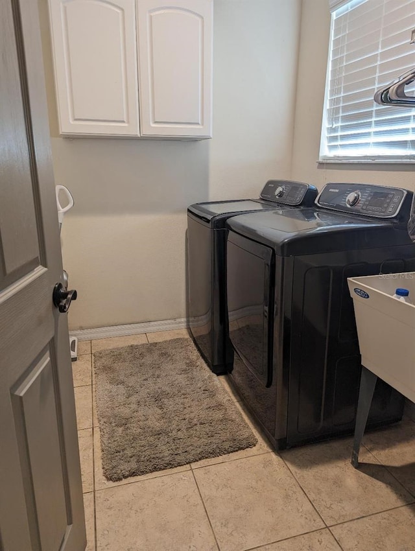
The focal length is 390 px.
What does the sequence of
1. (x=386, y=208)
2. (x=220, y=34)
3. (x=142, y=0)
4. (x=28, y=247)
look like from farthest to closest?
(x=220, y=34)
(x=142, y=0)
(x=386, y=208)
(x=28, y=247)

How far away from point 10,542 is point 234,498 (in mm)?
948

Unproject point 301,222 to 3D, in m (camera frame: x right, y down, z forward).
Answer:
(0.41, -0.23, 1.69)

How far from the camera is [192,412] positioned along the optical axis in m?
1.99

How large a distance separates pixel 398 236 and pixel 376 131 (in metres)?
0.76

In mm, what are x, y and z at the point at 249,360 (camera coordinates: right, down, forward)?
(208, 417, 1882)

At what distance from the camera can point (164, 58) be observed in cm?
222

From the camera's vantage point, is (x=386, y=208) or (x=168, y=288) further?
(x=168, y=288)

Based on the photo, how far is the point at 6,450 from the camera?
753 mm

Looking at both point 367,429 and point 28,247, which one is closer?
point 28,247

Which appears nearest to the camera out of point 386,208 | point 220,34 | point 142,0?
point 386,208

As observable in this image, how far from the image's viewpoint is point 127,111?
224 centimetres

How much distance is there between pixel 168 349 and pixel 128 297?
1.69ft

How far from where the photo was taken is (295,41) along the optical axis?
2.71 m

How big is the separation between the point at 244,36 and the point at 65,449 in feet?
8.84

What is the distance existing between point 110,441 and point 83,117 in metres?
1.73

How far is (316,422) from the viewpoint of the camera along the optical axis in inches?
67.5

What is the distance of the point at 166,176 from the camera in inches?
106

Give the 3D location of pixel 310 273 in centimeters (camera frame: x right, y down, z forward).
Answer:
(41, -1, 153)

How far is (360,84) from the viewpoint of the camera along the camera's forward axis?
7.07ft

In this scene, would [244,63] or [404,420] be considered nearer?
[404,420]

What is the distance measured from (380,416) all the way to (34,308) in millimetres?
1660

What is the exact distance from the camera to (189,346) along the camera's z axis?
2719 millimetres
